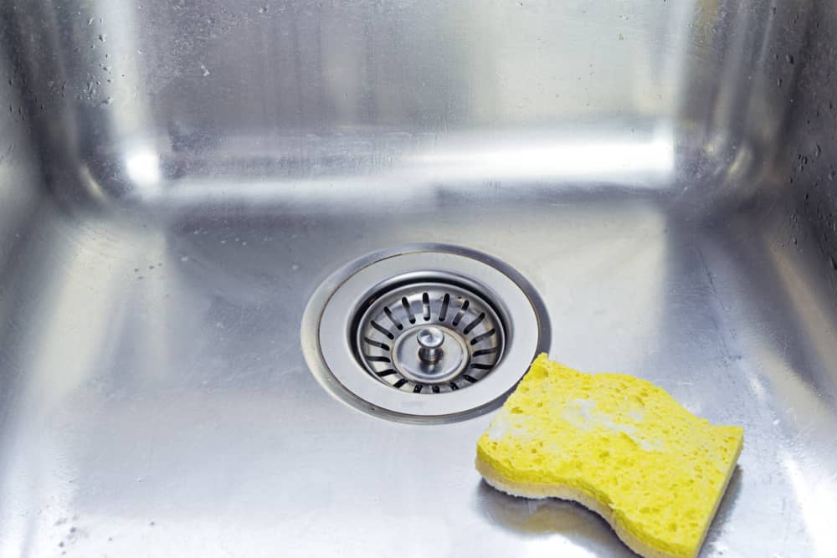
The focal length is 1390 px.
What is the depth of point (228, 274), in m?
0.70
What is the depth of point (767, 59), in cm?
71.2
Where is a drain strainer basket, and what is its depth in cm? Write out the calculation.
Pixel: (423, 333)
Opposite edges: (303, 340), (547, 326)
Apparent size = sqrt((547 - 303)^2 + (340 - 326)^2) = 244 px
Actual size ≈ 11.9 cm
Distance = focal length * actual size / apparent size = 1390 * 11.9 / 244 = 67.8 cm
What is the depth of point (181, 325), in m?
0.67
